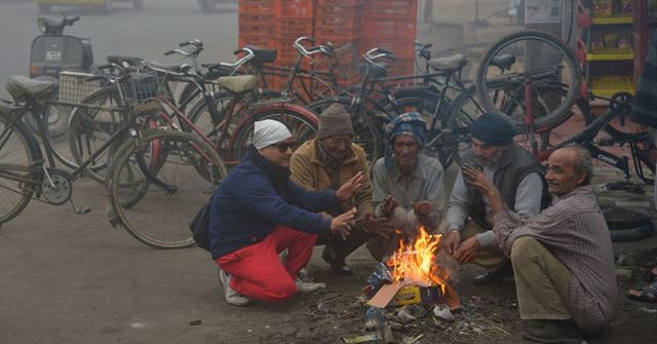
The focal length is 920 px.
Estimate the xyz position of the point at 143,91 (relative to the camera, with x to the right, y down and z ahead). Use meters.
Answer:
(-1.65, -0.71, 8.23)

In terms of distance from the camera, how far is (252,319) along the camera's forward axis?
5594 millimetres

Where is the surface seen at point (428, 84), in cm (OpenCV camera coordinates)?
(100, -87, 923)

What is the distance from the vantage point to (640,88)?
6.36m

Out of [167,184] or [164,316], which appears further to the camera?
[167,184]

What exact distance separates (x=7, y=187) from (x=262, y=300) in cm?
294

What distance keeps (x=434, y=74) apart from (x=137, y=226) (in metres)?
3.32

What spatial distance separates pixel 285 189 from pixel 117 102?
10.4 feet

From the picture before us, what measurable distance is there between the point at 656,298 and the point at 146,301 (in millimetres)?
3215

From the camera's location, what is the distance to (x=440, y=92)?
29.7 ft

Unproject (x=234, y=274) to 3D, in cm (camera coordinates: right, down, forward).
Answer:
(-59, 65, 583)

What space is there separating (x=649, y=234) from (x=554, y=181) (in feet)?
7.88

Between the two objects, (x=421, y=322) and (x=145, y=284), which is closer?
(x=421, y=322)

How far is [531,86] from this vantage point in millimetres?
8617

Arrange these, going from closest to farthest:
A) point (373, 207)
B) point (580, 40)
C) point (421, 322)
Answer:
point (421, 322) < point (373, 207) < point (580, 40)

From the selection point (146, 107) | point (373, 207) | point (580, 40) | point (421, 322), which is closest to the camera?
point (421, 322)

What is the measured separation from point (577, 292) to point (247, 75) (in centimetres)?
470

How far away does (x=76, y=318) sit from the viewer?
5680mm

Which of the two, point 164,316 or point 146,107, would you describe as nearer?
point 164,316

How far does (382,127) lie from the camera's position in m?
8.82

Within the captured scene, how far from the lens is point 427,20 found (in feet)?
74.0

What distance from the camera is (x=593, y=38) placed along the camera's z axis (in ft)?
30.9

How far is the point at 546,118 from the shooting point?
8570mm
